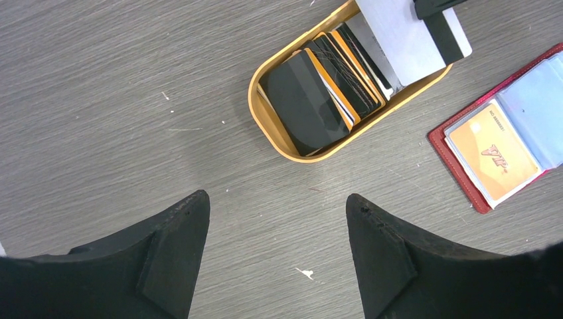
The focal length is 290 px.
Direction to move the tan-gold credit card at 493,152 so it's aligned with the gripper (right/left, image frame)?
left
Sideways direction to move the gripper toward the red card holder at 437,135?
right
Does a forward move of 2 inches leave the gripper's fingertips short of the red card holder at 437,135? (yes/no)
Yes.
